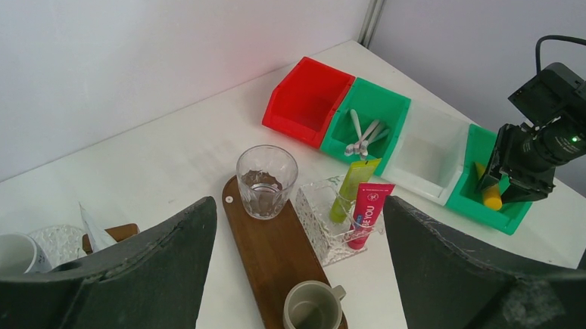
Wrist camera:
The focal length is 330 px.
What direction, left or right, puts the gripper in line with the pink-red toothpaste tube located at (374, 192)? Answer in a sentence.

To bring the tool in line with the pink-red toothpaste tube located at (374, 192), nudge it right.

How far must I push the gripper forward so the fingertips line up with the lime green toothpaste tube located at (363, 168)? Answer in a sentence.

Counting only the direction the gripper points, the lime green toothpaste tube located at (363, 168) is ahead of the jaw tips by 19.1 cm.

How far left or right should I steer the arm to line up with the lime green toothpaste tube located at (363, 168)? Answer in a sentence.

The left/right displacement of the lime green toothpaste tube located at (363, 168) relative to the tool tip is 8.1 cm to the right.

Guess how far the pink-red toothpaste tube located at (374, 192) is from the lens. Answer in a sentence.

Seen from the camera, the pink-red toothpaste tube located at (374, 192) lies at a depth of 41.8 cm.

